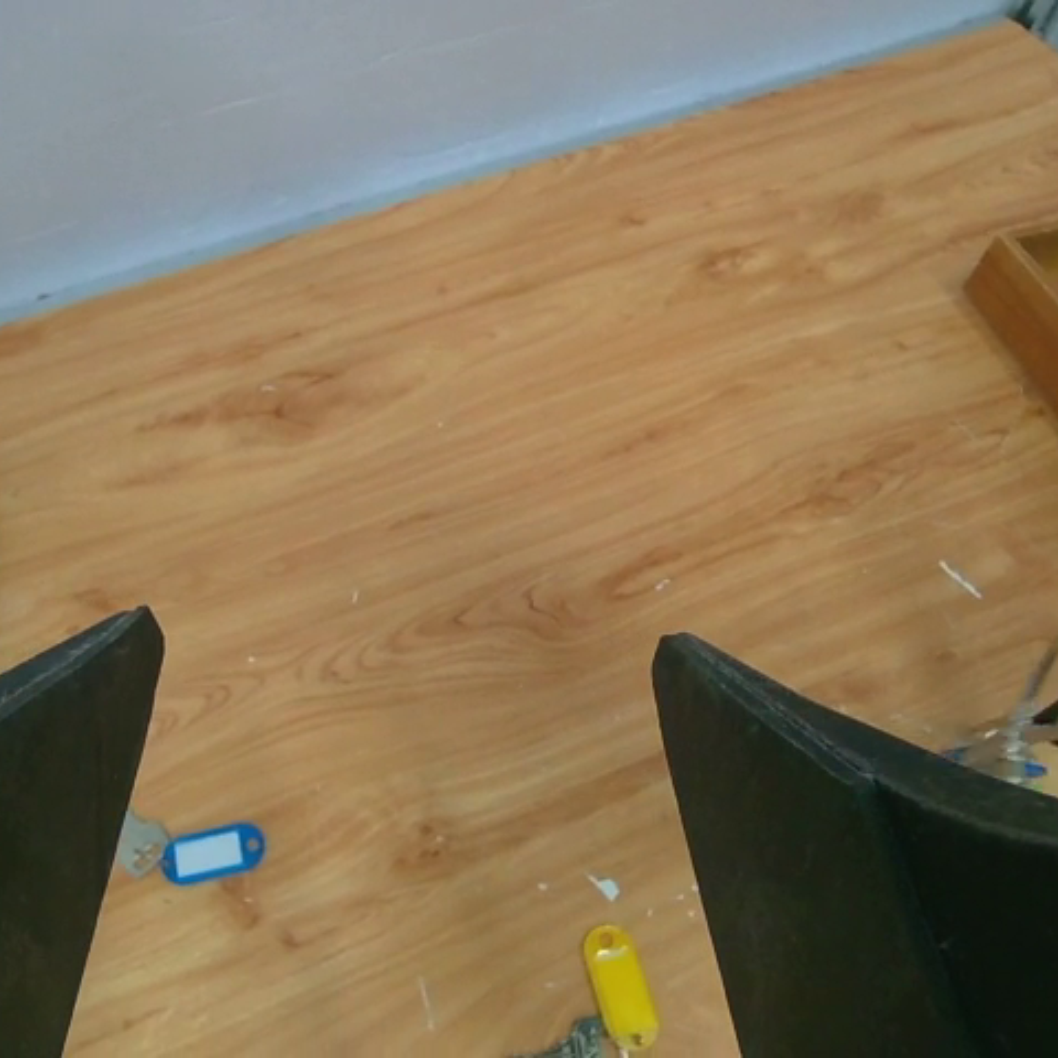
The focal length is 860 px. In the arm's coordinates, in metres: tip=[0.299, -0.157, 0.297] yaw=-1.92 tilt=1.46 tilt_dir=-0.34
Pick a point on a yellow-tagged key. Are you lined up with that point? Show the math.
Yellow-tagged key: pixel (618, 984)
Where the gripper would land if lowered straight down: (445, 927)
Offset right in the image ≈ 0.073 m
Offset up in the image ≈ -0.023 m
Image right, in the arm's axes = (cos(yaw), sin(yaw)) = (cos(-1.92), sin(-1.92)) = (-0.342, -0.940)
Image up, in the arm's axes = (-sin(yaw), cos(yaw)) = (0.940, -0.342)
Move = offset right × image right + offset up × image up = 0.073 × (-0.342, -0.940) + (-0.023) × (0.940, -0.342) = (-0.047, -0.061) m
New position = tip + move = (0.299, -0.157) + (-0.047, -0.061) = (0.252, -0.218) m
Distance to move = √((-0.047)² + (-0.061)²) = 0.077 m
Lined up (within 0.02 m)? 0.077 ≥ 0.02, so no
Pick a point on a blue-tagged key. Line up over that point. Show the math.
Blue-tagged key: pixel (197, 851)
Where the gripper would land if lowered straight down: (445, 927)
Offset right in the image ≈ -0.116 m
Offset up in the image ≈ 0.030 m
Image right, in the arm's axes = (cos(yaw), sin(yaw)) = (cos(-1.92), sin(-1.92)) = (-0.342, -0.940)
Image up, in the arm's axes = (-sin(yaw), cos(yaw)) = (0.940, -0.342)
Move = offset right × image right + offset up × image up = -0.116 × (-0.342, -0.940) + 0.030 × (0.940, -0.342) = (0.068, 0.099) m
New position = tip + move = (0.299, -0.157) + (0.068, 0.099) = (0.367, -0.058) m
Distance to move = √(0.068² + 0.099²) = 0.120 m
Already lined up (within 0.02 m)? 0.120 ≥ 0.02, so no
